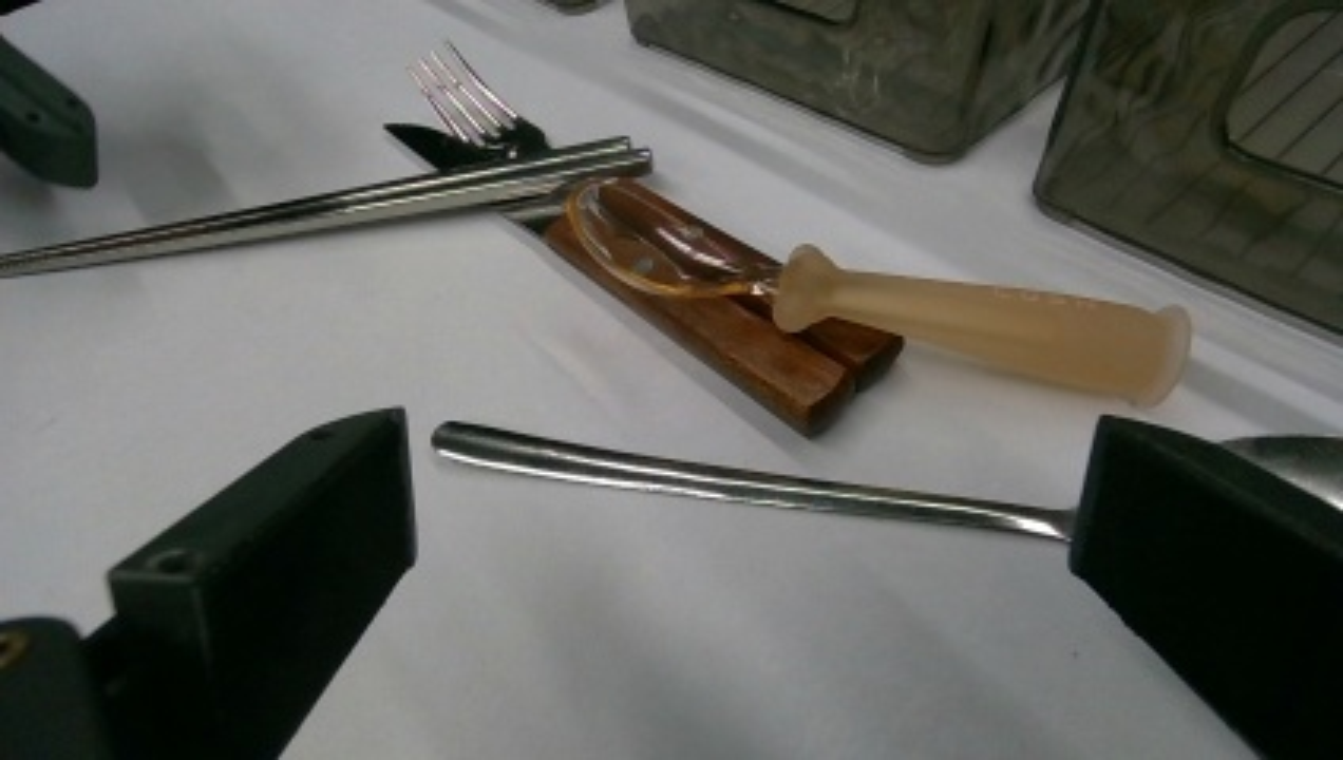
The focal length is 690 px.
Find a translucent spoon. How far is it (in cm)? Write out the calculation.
Pixel: (1088, 343)
Endpoints: (572, 224), (1183, 366)
Span in the image = √((1183 − 572)² + (366 − 224)²) = 627 px
True span ≈ 13.4 cm
Depth = focal length × true span ÷ span in the image = 690 × 13.4 ÷ 627 = 14.7 cm
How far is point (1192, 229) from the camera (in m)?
0.155
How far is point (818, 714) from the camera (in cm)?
11.3
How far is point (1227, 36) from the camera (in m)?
0.131
